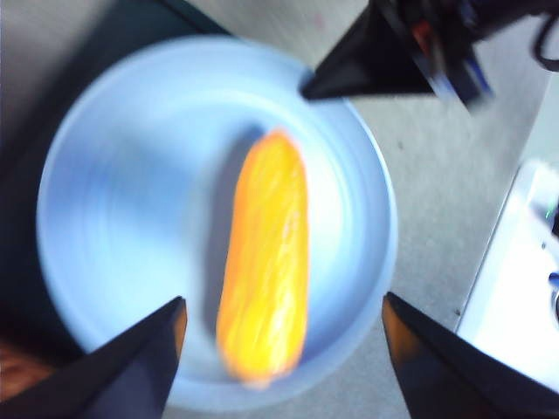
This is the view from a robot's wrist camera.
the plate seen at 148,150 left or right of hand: Left.
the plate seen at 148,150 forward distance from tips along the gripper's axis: 14.3 centimeters.
